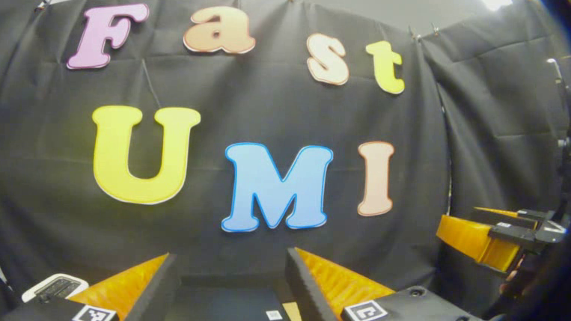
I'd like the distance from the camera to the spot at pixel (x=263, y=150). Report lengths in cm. ~55 centimeters
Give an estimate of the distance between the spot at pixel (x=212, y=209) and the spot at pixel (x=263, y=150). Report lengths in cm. ~20 centimeters
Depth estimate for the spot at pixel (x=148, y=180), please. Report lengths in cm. ~48 centimeters
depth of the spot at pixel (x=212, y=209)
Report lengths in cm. ~52 centimeters
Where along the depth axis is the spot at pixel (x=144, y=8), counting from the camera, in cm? ~45 centimeters
